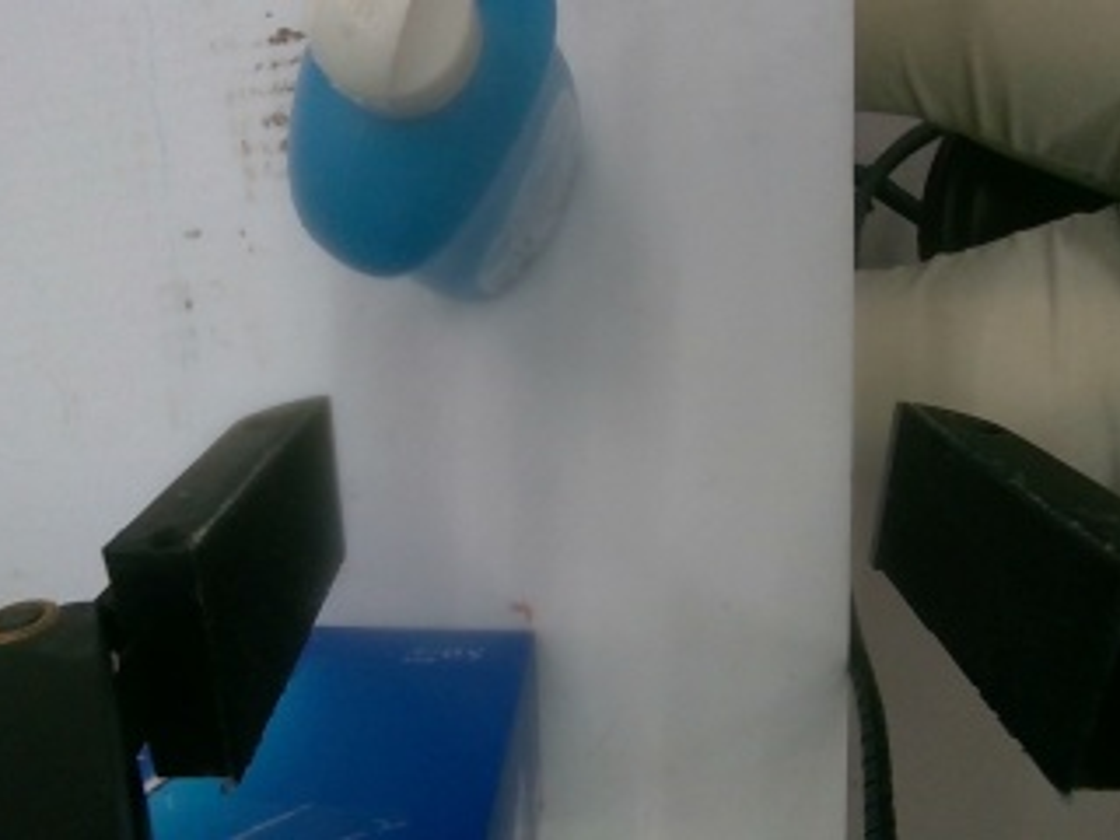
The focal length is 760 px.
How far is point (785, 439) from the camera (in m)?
0.327
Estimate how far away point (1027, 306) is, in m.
0.428
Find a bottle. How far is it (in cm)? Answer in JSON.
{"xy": [435, 103], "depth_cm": 15.0}
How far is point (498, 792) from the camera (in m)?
0.241
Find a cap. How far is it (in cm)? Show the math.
Position in the image: (393, 47)
Edges: (316, 59), (477, 59)
Size in pixels = 477 - 316 = 161 px
Real size: about 3.1 cm
Distance from the camera = focal length * real size / size in pixels = 760 * 3.1 / 161 = 14.6 cm
